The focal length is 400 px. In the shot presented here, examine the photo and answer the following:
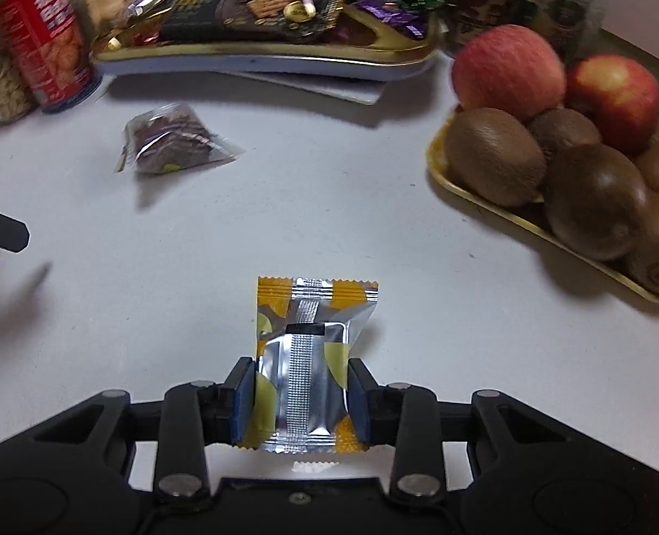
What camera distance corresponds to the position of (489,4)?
0.876ft

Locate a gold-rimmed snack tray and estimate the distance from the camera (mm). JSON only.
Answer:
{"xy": [270, 55], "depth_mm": 255}

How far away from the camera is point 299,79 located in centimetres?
27.8

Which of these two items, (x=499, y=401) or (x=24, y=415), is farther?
(x=24, y=415)

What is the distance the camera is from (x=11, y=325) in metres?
0.204

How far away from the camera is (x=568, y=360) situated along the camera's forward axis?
0.185 m

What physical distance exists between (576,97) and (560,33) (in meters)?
0.066

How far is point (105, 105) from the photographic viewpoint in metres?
0.320

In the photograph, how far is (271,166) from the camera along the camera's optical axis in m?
0.261

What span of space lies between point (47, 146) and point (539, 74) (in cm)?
39.9

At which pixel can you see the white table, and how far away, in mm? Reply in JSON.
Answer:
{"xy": [183, 249], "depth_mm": 228}

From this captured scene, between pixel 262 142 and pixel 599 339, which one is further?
pixel 262 142

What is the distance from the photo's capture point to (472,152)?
0.689 ft

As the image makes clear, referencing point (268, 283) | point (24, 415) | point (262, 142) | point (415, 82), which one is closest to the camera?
point (268, 283)

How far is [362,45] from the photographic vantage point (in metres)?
0.248

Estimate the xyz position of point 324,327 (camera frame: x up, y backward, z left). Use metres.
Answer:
(-0.022, -0.149, 0.002)

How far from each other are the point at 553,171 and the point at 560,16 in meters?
0.151

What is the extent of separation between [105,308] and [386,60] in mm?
234

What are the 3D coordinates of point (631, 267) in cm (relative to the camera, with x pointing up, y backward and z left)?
(0.0, -18.6, -17.3)
